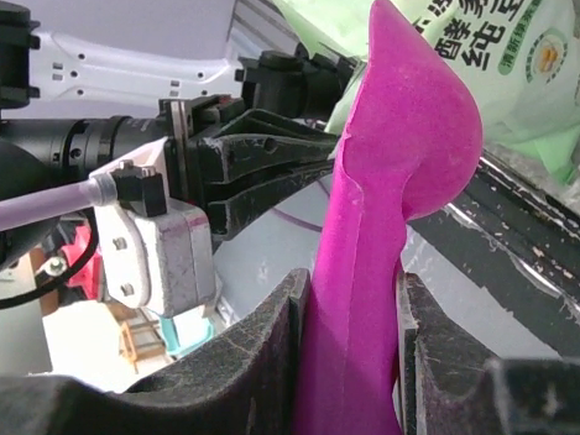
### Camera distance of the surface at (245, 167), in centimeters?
27.9 cm from the camera.

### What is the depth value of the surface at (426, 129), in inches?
About 6.5 in.

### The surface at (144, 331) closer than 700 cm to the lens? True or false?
True.

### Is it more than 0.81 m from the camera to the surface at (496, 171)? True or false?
False.

